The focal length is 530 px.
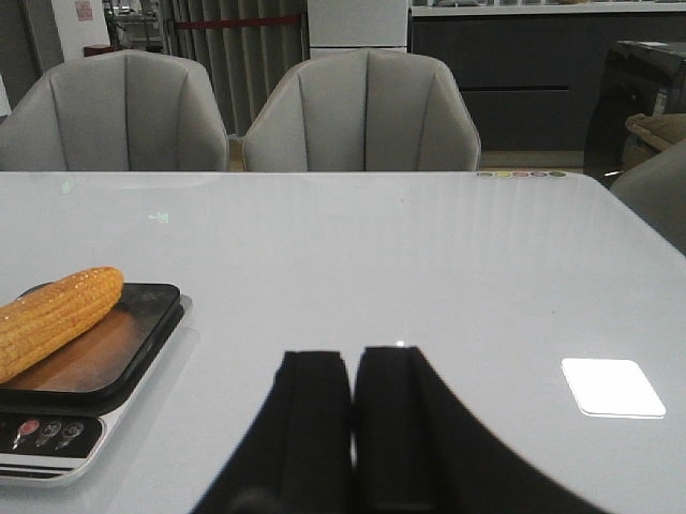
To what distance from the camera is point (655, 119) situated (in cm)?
155.4

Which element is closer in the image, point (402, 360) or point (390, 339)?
point (402, 360)

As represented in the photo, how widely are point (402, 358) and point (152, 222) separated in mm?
659

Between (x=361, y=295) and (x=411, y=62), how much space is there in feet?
2.500

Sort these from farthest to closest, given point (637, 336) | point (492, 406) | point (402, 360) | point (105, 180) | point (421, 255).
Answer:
point (105, 180), point (421, 255), point (637, 336), point (492, 406), point (402, 360)

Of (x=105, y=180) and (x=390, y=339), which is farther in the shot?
(x=105, y=180)

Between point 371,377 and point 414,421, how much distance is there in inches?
0.57

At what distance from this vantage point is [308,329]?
0.465 metres

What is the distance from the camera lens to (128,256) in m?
0.610

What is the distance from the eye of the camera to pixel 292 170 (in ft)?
3.749

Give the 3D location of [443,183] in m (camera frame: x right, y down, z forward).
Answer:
(0.159, -0.094, 0.813)

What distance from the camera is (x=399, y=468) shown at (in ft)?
0.242

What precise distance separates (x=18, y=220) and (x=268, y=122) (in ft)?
1.736

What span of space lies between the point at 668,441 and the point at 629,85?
1.857 meters

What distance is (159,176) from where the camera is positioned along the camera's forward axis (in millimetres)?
885

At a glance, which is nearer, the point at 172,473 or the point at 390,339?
the point at 172,473

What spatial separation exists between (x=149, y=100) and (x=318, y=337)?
91.5 cm

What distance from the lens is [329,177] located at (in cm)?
86.2

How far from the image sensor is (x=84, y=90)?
116.6cm

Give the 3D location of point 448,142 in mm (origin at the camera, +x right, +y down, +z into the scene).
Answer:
(215, -201, 1046)

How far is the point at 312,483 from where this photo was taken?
0.228 ft

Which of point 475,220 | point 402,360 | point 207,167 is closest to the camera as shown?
point 402,360

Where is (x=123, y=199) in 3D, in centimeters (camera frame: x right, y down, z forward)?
(-32.0, -6.6, 78.6)
